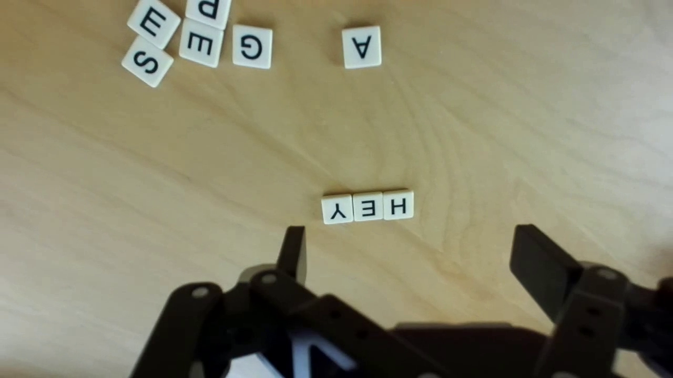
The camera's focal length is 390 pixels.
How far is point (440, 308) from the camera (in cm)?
28.7
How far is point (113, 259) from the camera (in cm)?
25.5
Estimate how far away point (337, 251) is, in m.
0.258
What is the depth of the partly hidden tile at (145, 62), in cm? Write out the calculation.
Actual size ≈ 1.8 cm
Endpoints: (137, 76), (156, 47)
Apparent size = √((156 - 137)² + (76 - 47)²) = 35 px
Depth = focal length × actual size / apparent size = 390 × 1.8 / 35 = 20.1 cm
